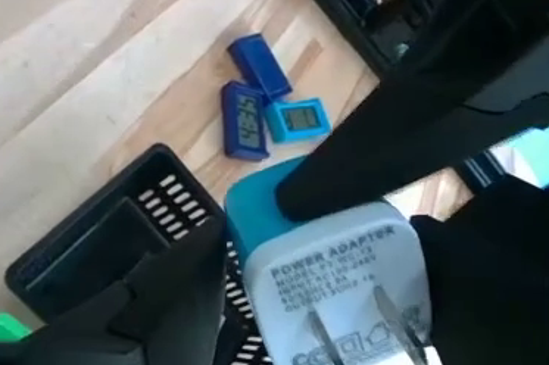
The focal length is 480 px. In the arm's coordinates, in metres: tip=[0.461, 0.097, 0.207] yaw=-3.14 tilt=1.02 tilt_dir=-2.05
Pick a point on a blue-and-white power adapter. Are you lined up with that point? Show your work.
Blue-and-white power adapter: at (328, 286)
Going straight down, the gripper lands at: (61, 342)
Error right in the image ≈ -0.014 m (measured parallel to the ground, though from here the point appears right of the landing spot)
Error up in the image ≈ -0.014 m (measured parallel to the ground, though from here the point appears above the landing spot)
Image right, in the arm's axes = (cos(yaw), sin(yaw)) = (cos(-3.14), sin(-3.14)) = (-1.000, -0.002)
Image up, in the arm's axes = (-sin(yaw), cos(yaw)) = (0.002, -1.000)
Move = error right × image right + error up × image up = -0.014 × (-1.000, -0.002) + (-0.014) × (0.002, -1.000) = (0.014, 0.014) m
New position = tip + move = (0.461, 0.097) + (0.014, 0.014) = (0.475, 0.111) m
Distance to move = √(0.014² + 0.014²) = 0.01980 m
Lined up (within 0.02 m)? 0.01980 < 0.02, so yes
